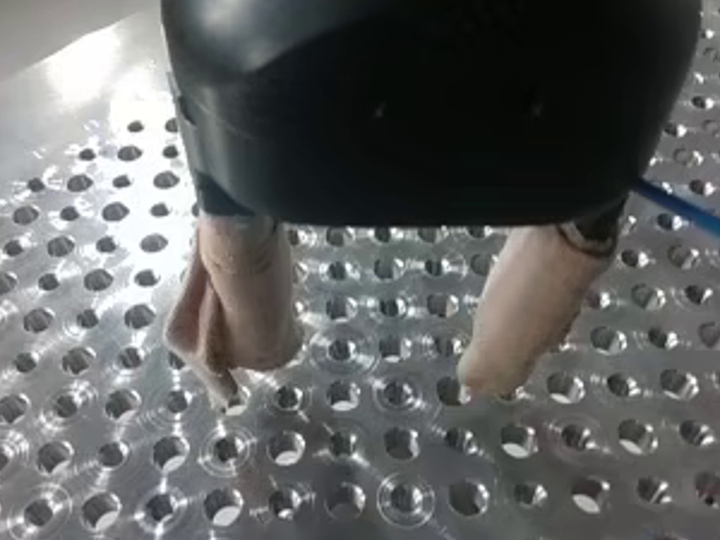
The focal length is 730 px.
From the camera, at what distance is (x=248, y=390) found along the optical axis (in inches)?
7.33

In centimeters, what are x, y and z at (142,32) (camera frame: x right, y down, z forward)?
(-8.8, -9.6, 29.8)

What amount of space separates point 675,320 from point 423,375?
2.78 inches

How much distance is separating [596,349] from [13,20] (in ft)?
0.881

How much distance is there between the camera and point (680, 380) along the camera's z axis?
18.6 centimetres

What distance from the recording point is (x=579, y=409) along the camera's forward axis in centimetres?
18.1

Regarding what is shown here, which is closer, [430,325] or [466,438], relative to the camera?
[466,438]

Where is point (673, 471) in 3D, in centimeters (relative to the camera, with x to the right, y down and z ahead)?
(7.3, 4.7, 17.0)

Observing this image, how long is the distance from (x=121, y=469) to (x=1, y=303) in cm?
6.8

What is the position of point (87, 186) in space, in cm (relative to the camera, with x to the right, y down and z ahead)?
(-8.9, -2.7, 23.8)

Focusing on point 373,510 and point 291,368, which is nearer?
point 373,510

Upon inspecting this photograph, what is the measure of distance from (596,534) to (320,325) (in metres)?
0.086

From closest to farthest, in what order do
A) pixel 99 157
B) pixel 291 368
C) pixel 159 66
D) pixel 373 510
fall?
pixel 373 510 → pixel 291 368 → pixel 99 157 → pixel 159 66

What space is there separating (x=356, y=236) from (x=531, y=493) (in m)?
0.092

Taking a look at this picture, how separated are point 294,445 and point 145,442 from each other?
0.037 meters

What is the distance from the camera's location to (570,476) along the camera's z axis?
0.169 meters

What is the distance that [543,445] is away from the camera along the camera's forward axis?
0.175 meters

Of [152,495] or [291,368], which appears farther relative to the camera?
[291,368]

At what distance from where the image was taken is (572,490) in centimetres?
16.7

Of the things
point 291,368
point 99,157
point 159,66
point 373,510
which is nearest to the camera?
point 373,510

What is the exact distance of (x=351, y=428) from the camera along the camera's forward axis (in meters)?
0.179

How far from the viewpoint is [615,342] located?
0.637ft

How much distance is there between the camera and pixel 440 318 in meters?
0.201
